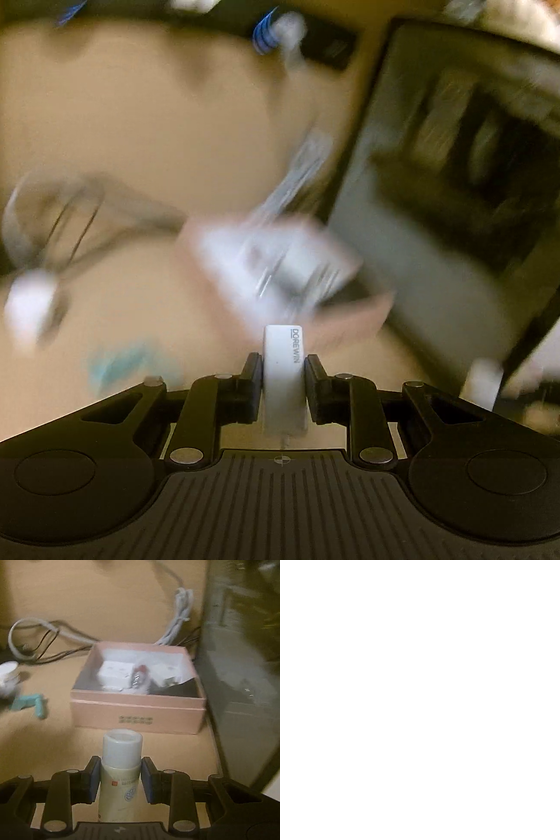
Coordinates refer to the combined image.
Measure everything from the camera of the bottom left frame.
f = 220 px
- depth from camera for the cream bottle at column 120, row 776
Give it in mm. Tell me briefly.
- The camera is 116 mm from the cream bottle at column 120, row 776.
- in the picture how much farther away point column 30, row 755 is than point column 220, row 811
Give it in mm. Tell me briefly.
- Point column 30, row 755 is 209 mm farther back.
- Range to point column 222, row 769? Give it in mm. Tell me briefly.
- 252 mm from the camera.
- Based on this photo, what's the distance between the cream bottle at column 120, row 776 and point column 15, row 794? Give it in mm. Tell me briefly.
- roughly 63 mm
- I want to know how far point column 21, row 633 is from the camera. Give it in mm. Tell me briefly.
- About 516 mm.
- What's the distance from my viewpoint to point column 116, row 594? Give it in mm. Tell me briefly.
- Maybe 457 mm.
- Which is farther out, point column 15, row 794 or point column 137, row 579? Tell me briefly.
- Point column 137, row 579.
